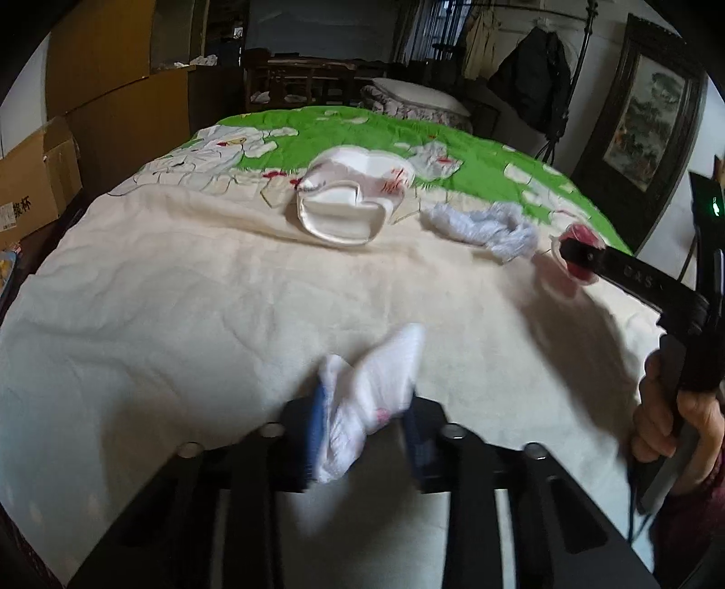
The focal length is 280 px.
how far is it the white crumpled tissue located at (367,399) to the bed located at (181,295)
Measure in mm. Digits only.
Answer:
123
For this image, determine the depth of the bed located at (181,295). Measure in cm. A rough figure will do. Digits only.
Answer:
14
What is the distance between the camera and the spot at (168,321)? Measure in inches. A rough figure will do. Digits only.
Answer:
5
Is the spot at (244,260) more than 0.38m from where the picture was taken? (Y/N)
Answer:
N
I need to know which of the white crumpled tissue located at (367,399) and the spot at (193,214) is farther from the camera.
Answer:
spot at (193,214)
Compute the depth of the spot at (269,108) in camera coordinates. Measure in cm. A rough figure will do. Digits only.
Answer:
130
